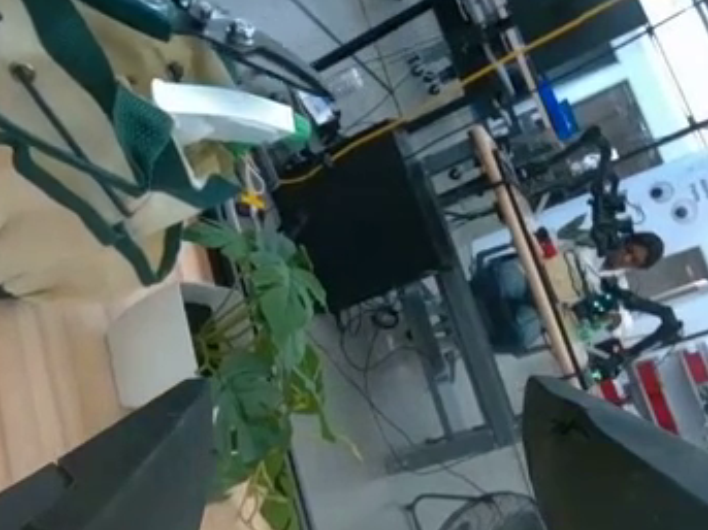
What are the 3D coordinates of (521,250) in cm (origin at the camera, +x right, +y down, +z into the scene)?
(55.4, -4.7, 228.7)

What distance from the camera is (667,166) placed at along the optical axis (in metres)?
3.580

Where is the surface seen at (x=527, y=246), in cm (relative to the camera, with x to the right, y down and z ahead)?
(58.5, -6.1, 232.8)

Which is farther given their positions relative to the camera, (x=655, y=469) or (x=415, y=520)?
(x=415, y=520)

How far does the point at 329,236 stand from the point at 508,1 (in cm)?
112.7

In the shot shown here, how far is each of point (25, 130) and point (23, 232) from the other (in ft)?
0.207

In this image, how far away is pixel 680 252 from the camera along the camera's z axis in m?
3.563

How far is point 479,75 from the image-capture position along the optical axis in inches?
102.73

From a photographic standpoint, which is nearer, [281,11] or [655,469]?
[655,469]

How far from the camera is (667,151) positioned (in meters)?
3.581

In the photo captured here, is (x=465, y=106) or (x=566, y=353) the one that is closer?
(x=566, y=353)

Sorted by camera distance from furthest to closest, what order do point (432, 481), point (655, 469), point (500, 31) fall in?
1. point (432, 481)
2. point (500, 31)
3. point (655, 469)

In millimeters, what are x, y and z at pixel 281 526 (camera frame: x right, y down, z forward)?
(-49, 178, 444)

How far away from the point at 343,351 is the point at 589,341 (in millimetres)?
961

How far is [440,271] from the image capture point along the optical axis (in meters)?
2.524

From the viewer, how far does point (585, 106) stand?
3715mm

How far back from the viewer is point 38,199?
276 mm

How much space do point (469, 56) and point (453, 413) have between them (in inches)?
61.58

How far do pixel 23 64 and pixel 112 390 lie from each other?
212mm

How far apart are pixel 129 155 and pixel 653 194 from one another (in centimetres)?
374.1

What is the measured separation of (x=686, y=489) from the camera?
70 mm

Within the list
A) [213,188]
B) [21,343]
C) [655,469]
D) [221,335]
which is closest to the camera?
[655,469]

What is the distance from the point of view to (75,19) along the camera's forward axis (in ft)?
0.797
